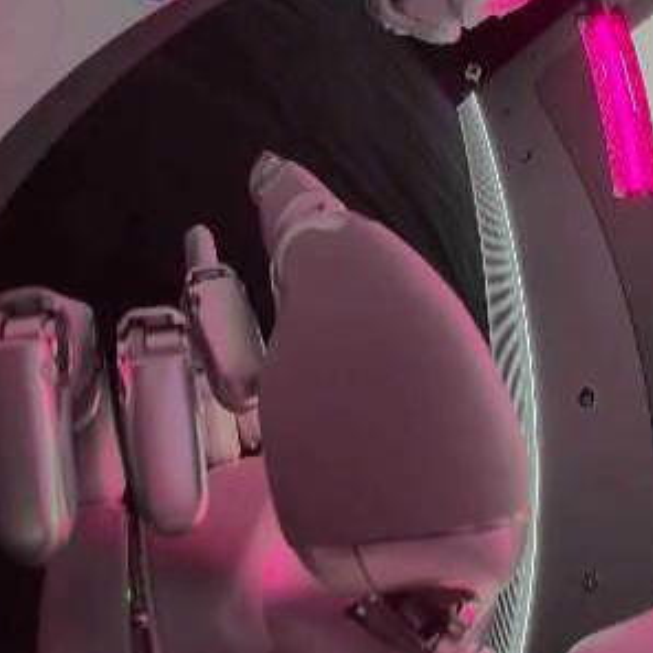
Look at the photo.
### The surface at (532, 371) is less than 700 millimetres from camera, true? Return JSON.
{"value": false}

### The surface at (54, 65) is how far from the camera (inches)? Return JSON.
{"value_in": 5.0}

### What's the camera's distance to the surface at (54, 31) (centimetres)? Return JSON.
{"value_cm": 10.6}

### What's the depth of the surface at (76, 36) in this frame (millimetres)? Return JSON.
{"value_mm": 131}

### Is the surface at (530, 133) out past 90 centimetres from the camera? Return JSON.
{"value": true}

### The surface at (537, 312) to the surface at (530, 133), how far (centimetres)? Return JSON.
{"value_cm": 118.9}

